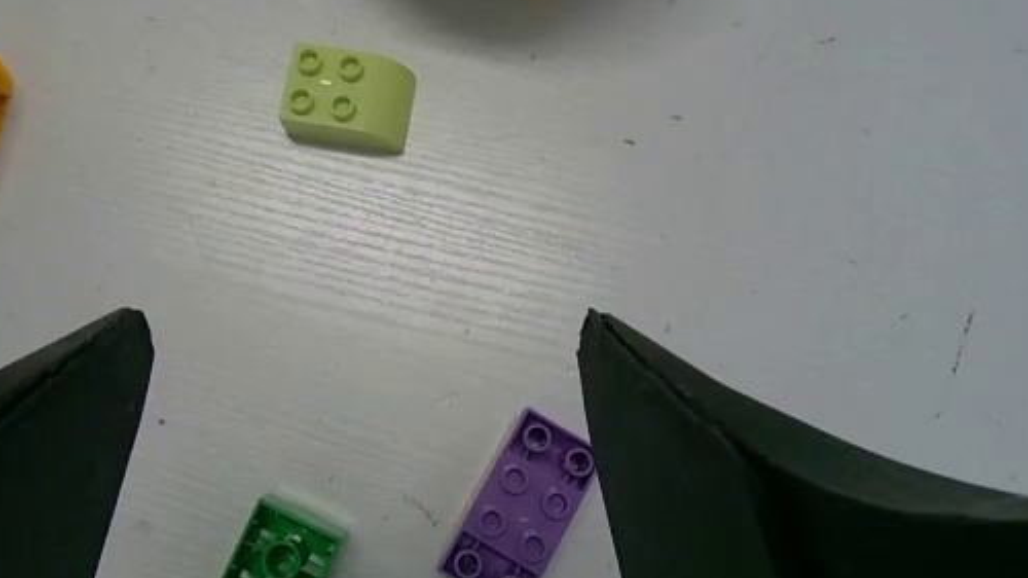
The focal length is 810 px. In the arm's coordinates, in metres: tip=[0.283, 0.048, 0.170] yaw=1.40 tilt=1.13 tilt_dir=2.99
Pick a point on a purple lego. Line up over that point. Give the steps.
Purple lego: pixel (531, 492)
Where the gripper would land: (397, 388)
Error right in the image ≈ 0.047 m
Error up in the image ≈ -0.036 m
Image right, in the arm's axes = (cos(yaw), sin(yaw)) = (cos(1.40), sin(1.40)) = (0.170, 0.985)
Image up, in the arm's axes = (-sin(yaw), cos(yaw)) = (-0.985, 0.170)
Move = error right · image right + error up · image up = 0.047 · (0.170, 0.985) + (-0.036) · (-0.985, 0.170) = (0.043, 0.040) m
New position = tip + move = (0.283, 0.048) + (0.043, 0.040) = (0.326, 0.088) m
Length of the move = √(0.043² + 0.040²) = 0.059 m
Lined up already (within 0.02 m)? 0.059 ≥ 0.02, so no
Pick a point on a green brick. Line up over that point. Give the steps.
Green brick: pixel (276, 574)
Where the gripper would land: (397, 388)
Error right in the image ≈ -0.040 m
Error up in the image ≈ -0.064 m
Image right, in the arm's axes = (cos(yaw), sin(yaw)) = (cos(1.40), sin(1.40)) = (0.170, 0.985)
Image up, in the arm's axes = (-sin(yaw), cos(yaw)) = (-0.985, 0.170)
Move = error right · image right + error up · image up = -0.040 · (0.170, 0.985) + (-0.064) · (-0.985, 0.170) = (0.056, -0.050) m
New position = tip + move = (0.283, 0.048) + (0.056, -0.050) = (0.339, -0.002) m
Length of the move = √(0.056² + (-0.050)²) = 0.075 m
Lined up already (within 0.02 m)? 0.075 ≥ 0.02, so no
